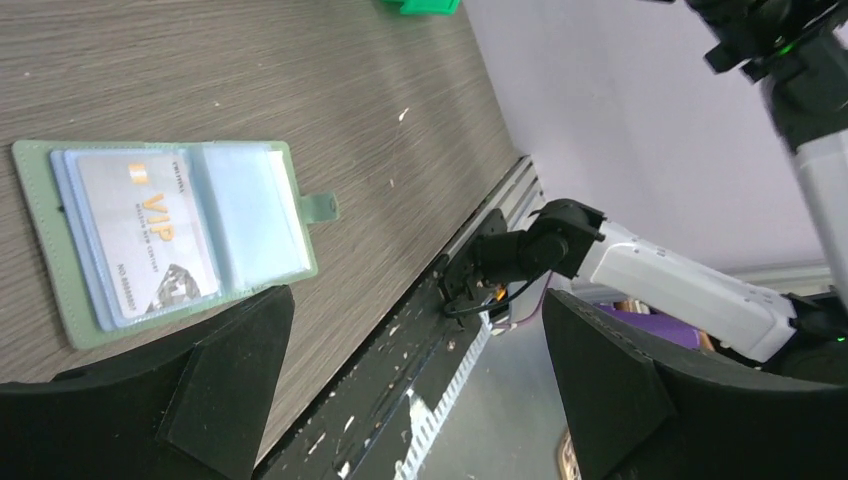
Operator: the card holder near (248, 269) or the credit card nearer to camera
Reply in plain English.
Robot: Of the card holder near (248, 269) and the credit card, nearest the camera position is the credit card.
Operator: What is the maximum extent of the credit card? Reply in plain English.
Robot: Tip to tip, the credit card measures about 3.4 inches.
